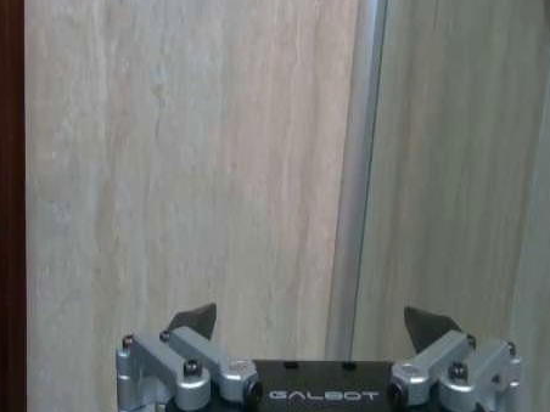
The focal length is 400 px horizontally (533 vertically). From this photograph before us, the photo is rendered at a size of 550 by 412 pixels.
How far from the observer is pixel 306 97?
2.162 feet

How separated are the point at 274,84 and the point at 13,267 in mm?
386

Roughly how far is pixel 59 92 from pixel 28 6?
0.241ft

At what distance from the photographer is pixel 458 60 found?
602 millimetres

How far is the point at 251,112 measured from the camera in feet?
1.99

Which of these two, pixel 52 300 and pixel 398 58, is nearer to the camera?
pixel 52 300

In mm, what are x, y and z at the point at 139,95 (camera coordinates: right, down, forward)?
(-173, -107, 514)

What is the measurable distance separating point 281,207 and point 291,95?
13.9cm

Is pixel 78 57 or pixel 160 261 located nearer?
pixel 78 57

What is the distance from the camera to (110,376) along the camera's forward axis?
547 millimetres

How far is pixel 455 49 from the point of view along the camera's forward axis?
60.0 cm

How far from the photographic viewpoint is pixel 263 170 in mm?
634

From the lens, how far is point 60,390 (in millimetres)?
521

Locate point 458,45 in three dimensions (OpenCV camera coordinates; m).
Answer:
(0.284, -0.187, 0.599)

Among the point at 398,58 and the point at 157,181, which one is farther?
the point at 398,58

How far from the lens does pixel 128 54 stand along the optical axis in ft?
1.64

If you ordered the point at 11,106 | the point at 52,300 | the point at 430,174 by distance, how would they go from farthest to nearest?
1. the point at 430,174
2. the point at 52,300
3. the point at 11,106

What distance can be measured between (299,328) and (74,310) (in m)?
0.37

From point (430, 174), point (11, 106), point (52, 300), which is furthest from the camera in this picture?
point (430, 174)

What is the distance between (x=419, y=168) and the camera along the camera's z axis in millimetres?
630

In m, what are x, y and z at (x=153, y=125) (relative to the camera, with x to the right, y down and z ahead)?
(-0.159, -0.080, 0.531)

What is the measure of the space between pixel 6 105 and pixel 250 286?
1.234ft

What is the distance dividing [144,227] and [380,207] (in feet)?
1.31
